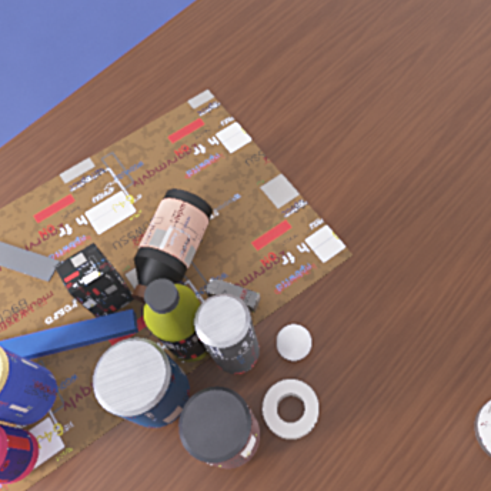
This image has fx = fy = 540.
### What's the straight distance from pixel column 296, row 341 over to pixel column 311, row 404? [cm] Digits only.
7

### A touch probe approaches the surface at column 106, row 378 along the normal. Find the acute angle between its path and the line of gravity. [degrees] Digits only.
0

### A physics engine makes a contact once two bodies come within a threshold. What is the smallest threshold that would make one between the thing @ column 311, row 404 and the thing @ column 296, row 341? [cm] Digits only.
2

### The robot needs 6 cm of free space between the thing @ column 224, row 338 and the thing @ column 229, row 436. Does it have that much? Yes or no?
No.

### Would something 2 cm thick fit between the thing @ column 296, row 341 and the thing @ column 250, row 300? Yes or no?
Yes.

